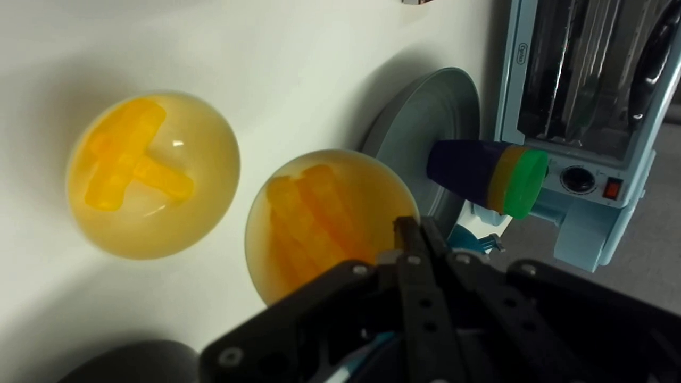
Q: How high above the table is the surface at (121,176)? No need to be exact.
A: Roughly 4 centimeters.
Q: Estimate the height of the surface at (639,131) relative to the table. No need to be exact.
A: Roughly 19 centimeters.
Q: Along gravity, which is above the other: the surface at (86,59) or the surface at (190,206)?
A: The surface at (190,206).
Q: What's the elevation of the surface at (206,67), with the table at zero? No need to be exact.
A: Roughly 0 centimeters.
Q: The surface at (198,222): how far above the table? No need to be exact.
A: Roughly 4 centimeters.
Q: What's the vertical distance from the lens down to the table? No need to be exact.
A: Roughly 21 centimeters.
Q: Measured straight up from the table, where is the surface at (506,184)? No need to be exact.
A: Roughly 11 centimeters.
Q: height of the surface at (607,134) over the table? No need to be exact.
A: Roughly 16 centimeters.
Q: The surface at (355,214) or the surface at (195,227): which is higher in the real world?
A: The surface at (355,214).
